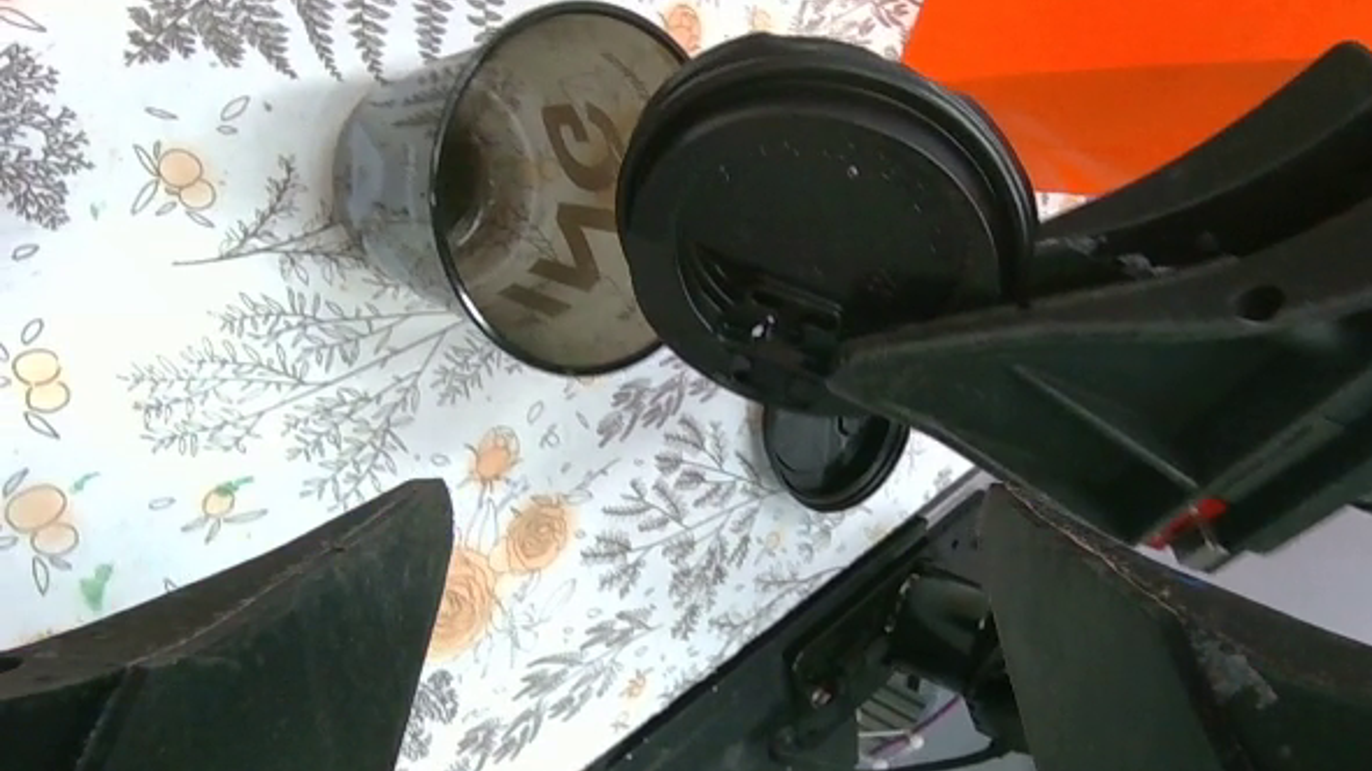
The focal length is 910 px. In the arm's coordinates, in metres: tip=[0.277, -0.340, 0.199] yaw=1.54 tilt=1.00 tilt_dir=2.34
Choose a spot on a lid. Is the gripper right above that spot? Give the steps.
Lid: at (818, 200)
Spot straight below the gripper: (283, 365)
Offset right in the image ≈ 0.044 m
Offset up in the image ≈ 0.048 m
Image right, in the arm's axes = (cos(yaw), sin(yaw)) = (cos(1.54), sin(1.54)) = (0.031, 1.000)
Image up, in the arm's axes = (-sin(yaw), cos(yaw)) = (-1.000, 0.031)
Move = offset right * image right + offset up * image up = 0.044 * (0.031, 1.000) + 0.048 * (-1.000, 0.031) = (-0.047, 0.045) m
Goal = tip + move = (0.277, -0.340) + (-0.047, 0.045) = (0.230, -0.295) m
Distance to move = sqrt((-0.047)^2 + 0.045^2) = 0.065 m
Lined up (within 0.02 m)? 0.065 >= 0.02, so no
